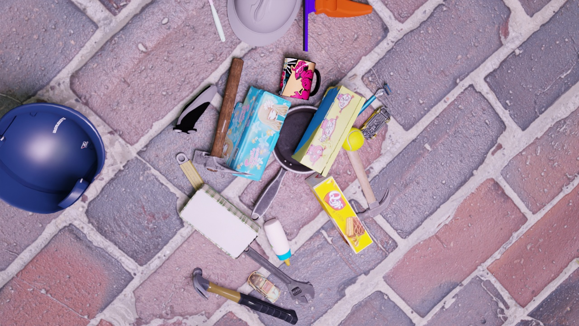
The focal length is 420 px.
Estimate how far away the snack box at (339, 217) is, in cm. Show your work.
Edge pixels: (315, 172), (363, 248)
Real span ≈ 25.2 cm
Span in pixels = sqrt((363 - 315)^2 + (248 - 172)^2) = 90 px
Distance = focal length * real span / span in pixels = 420 * 25.2 / 90 = 117.6 cm
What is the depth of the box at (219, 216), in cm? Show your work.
Edge pixels: (190, 198), (249, 245)
Real span ≈ 20.3 cm
Span in pixels = sqrt((249 - 190)^2 + (245 - 198)^2) = 75 px
Distance = focal length * real span / span in pixels = 420 * 20.3 / 75 = 113.7 cm
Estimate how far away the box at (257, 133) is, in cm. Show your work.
Edge pixels: (268, 91), (236, 175)
Real span ≈ 23.8 cm
Span in pixels = sqrt((268 - 236)^2 + (175 - 91)^2) = 90 px
Distance = focal length * real span / span in pixels = 420 * 23.8 / 90 = 111.1 cm
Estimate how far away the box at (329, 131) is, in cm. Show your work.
Edge pixels: (349, 89), (308, 167)
Real span ≈ 22.6 cm
Span in pixels = sqrt((349 - 308)^2 + (167 - 89)^2) = 88 px
Distance = focal length * real span / span in pixels = 420 * 22.6 / 88 = 107.9 cm
